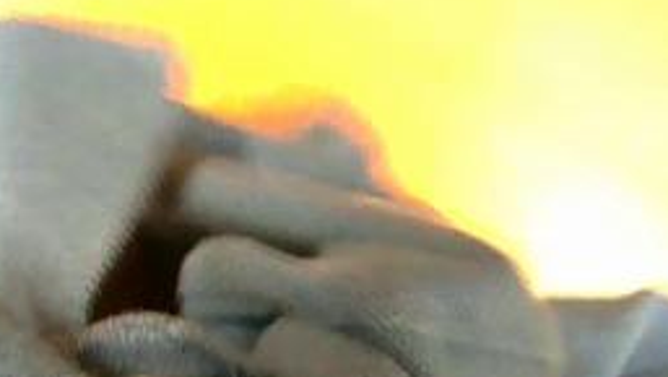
**Question:** Find the real distance, not the image one, between the spot at pixel (x=643, y=253) and the spot at pixel (x=261, y=11). Roughly is fine.
**Answer:** Around 0.20m.

**Question:** Which is nearer to the camera, would you say: the spot at pixel (x=528, y=123) or the spot at pixel (x=261, y=11)?
**Answer:** The spot at pixel (x=261, y=11), it seems.

**Question:** Please compute the straight-line distance between the spot at pixel (x=661, y=113) and the spot at pixel (x=334, y=50). Roughly is fine.
**Answer:** I'd say 0.16m.

**Question:** What distance separates the spot at pixel (x=661, y=113) from the camera? Roughly is fine.
**Answer:** Close to 0.37m.

**Question:** How far away from the viewer does the spot at pixel (x=334, y=50) sit? Roughly is fine.
**Answer:** Somewhere near 0.31m.

**Question:** does the spot at pixel (x=115, y=27) sit further than 0.58m away from the lens
Return a boolean.
**Answer:** false

